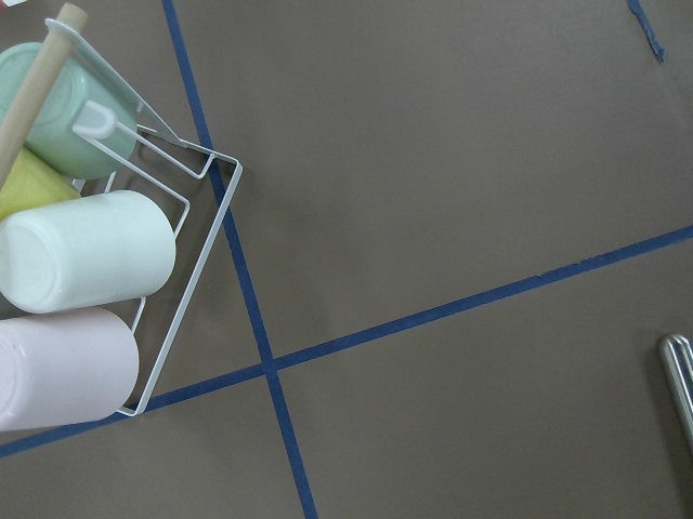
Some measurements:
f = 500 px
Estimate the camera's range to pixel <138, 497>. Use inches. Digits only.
15.9

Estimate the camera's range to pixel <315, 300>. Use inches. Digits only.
16.5

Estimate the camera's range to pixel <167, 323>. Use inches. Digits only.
16.6

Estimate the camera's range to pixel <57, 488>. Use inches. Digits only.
16.0

